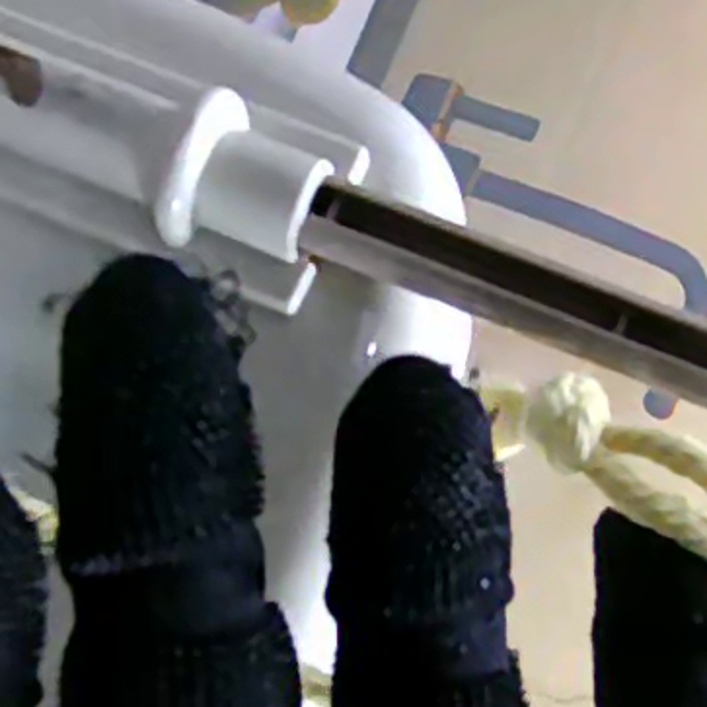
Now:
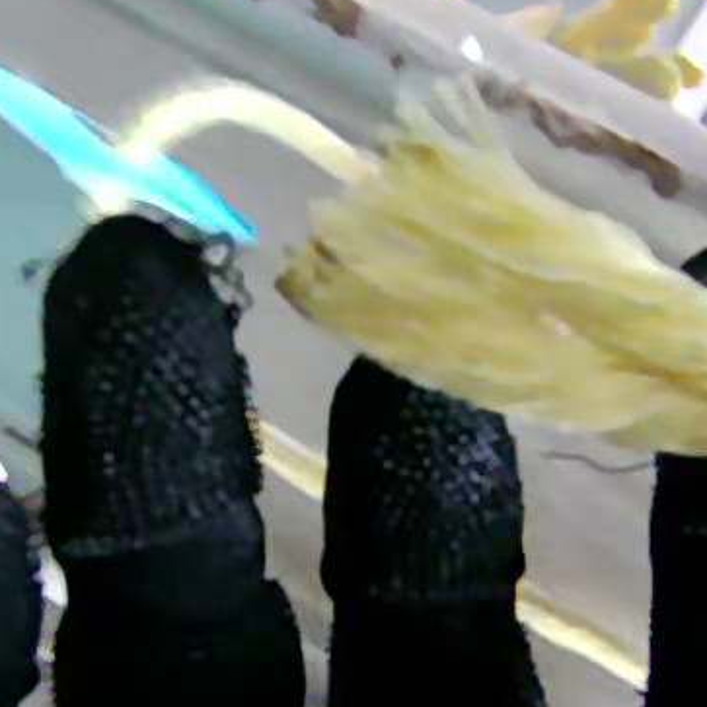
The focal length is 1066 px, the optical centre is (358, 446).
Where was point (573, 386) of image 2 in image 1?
moved
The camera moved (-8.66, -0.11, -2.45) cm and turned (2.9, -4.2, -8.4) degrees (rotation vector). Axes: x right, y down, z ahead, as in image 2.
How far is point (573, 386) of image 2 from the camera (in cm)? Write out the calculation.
Match in image 1: it moved, so can't triangulate
Estimated depth ≈ 9.2 cm
